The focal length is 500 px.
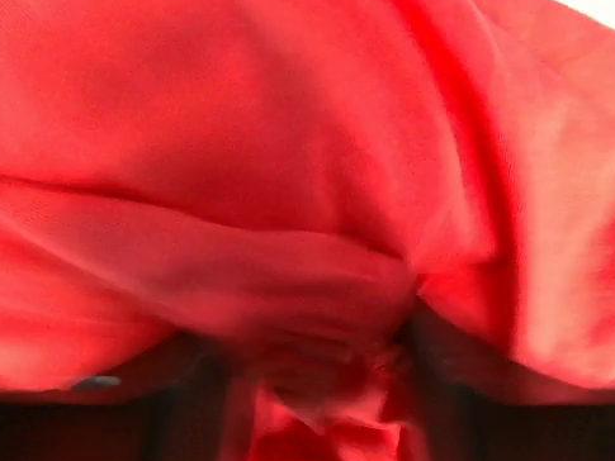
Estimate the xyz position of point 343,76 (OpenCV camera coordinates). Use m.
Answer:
(0.008, -0.033, 0.107)

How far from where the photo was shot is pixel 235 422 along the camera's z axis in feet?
0.315

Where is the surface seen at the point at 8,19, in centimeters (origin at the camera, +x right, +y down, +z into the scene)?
(-5.9, -4.2, 9.9)

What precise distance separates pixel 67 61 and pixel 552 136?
0.110 m

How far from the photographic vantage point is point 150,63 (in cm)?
10.4

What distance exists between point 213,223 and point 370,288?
3.9cm

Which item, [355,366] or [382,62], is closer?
[382,62]

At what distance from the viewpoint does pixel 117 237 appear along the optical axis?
10.9cm

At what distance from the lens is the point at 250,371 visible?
11.1cm

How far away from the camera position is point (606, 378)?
0.137m

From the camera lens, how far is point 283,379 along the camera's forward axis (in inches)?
5.04

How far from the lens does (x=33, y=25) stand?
0.330ft

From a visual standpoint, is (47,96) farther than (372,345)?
No

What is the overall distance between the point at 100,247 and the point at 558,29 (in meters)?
0.117

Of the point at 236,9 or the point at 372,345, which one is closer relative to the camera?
the point at 236,9

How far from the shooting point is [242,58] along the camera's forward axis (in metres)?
0.105

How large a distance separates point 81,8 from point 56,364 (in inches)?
3.21

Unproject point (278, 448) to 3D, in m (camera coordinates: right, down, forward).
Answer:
(-0.008, 0.063, 0.144)

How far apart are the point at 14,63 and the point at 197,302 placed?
62 millimetres

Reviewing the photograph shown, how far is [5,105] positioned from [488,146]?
104mm

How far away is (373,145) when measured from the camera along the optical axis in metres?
0.109
